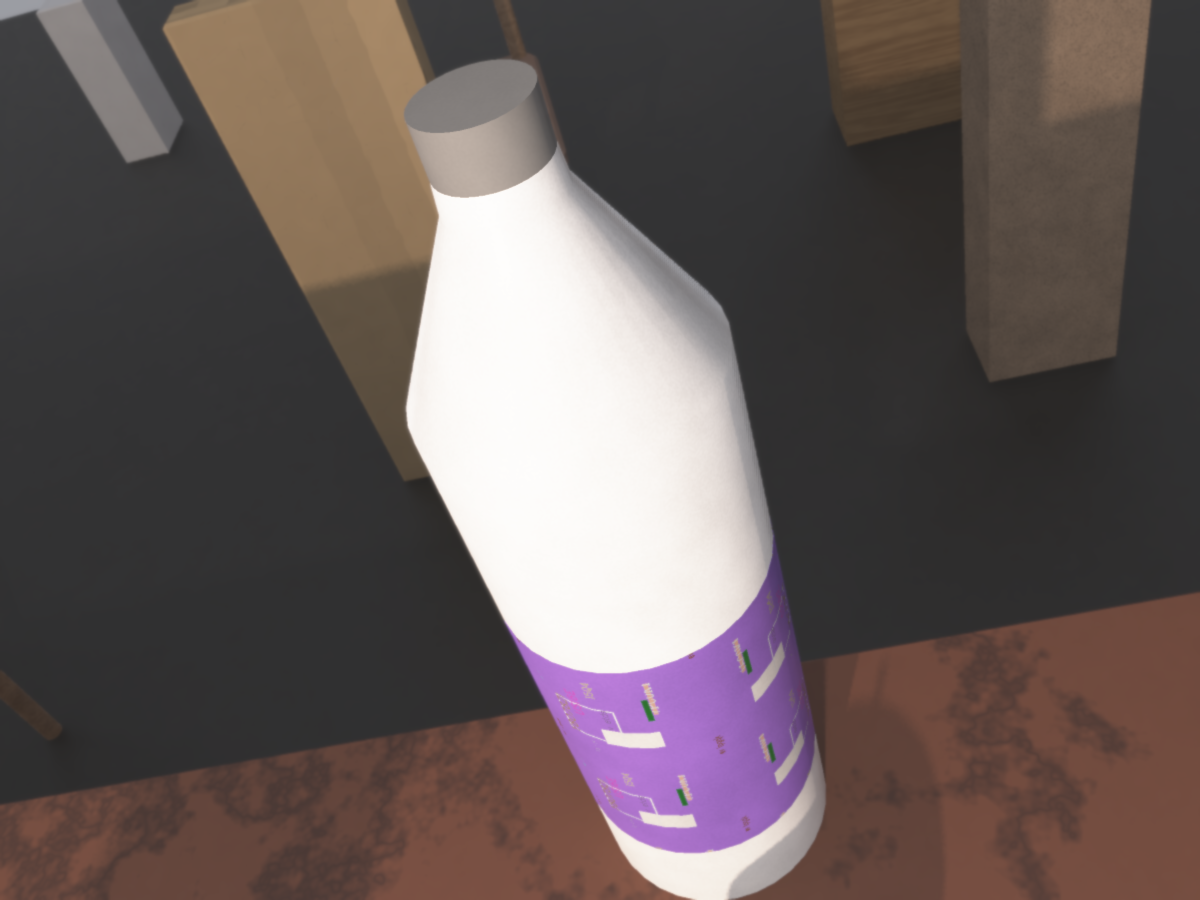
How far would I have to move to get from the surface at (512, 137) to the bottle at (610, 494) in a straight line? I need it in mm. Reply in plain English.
I'd say 85 mm.
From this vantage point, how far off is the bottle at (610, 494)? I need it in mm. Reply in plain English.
About 266 mm from the camera.
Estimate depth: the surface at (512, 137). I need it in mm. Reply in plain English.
Its depth is about 234 mm.
